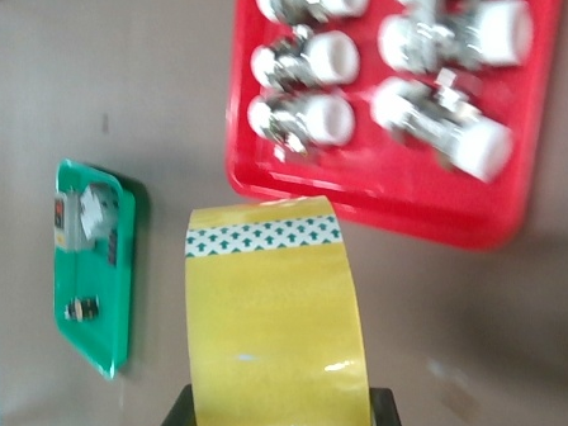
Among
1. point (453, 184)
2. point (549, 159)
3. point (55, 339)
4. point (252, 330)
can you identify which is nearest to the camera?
point (252, 330)

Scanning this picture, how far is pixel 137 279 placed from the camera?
78.1 centimetres

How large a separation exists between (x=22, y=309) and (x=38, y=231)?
24.5cm

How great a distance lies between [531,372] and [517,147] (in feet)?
0.547

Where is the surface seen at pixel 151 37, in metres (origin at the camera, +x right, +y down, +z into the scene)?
(-0.184, -0.245, 0.711)

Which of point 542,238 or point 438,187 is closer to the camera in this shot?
point 542,238

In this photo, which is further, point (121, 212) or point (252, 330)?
point (121, 212)

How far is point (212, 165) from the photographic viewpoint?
2.042 feet

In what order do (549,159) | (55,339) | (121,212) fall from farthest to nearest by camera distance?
(55,339) → (121,212) → (549,159)

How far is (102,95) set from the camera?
0.833m

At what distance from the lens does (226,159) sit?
56.0 cm

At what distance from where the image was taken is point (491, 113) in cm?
35.6

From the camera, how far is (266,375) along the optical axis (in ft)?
0.443

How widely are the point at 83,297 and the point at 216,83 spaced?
537 millimetres

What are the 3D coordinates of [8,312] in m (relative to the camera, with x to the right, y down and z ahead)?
(-0.702, 0.255, 1.294)

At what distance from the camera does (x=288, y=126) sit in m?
0.461

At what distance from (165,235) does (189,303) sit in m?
0.584

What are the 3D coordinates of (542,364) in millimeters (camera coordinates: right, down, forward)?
(190, 111, 341)

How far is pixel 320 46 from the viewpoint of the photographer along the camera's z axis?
0.428m

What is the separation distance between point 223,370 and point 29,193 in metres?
1.121

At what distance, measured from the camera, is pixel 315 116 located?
1.424 feet

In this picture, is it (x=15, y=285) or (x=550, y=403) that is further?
(x=15, y=285)

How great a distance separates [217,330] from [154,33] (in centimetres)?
65.4
